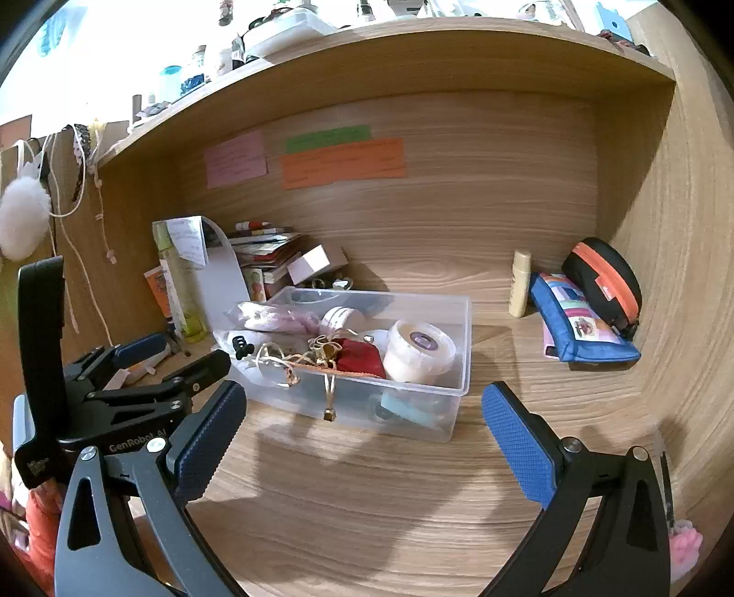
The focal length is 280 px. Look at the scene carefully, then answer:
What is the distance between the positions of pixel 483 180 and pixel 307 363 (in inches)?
13.72

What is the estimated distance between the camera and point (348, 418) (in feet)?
0.841

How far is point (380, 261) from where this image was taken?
468 millimetres

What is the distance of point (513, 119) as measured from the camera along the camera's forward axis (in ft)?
0.994

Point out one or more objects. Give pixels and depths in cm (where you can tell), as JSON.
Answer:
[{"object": "red pouch", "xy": [360, 358], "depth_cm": 26.8}, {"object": "black-orange round case", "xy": [606, 276]}, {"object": "cream tube", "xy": [521, 283], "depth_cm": 36.5}, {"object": "white round tub", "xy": [420, 352], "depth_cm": 23.3}, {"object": "clear plastic bin", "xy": [459, 322]}, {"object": "blue pencil case", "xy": [578, 331], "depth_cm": 24.8}]

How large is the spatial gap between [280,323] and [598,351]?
351 mm

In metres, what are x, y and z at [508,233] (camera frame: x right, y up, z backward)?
(0.225, 0.111, -0.387)

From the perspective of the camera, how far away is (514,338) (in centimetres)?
35.1

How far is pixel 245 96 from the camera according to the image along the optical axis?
247 millimetres

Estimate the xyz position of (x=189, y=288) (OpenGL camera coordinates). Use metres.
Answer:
(-0.300, 0.029, -0.427)

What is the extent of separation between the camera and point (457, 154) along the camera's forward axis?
357 millimetres

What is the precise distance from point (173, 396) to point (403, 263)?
0.395 m

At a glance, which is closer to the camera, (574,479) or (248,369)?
(574,479)

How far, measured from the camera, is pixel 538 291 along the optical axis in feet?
1.143

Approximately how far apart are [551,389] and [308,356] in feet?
0.872

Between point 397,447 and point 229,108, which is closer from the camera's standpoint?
point 397,447

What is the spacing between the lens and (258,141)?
41.4 cm

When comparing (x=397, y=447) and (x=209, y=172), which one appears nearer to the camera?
(x=397, y=447)
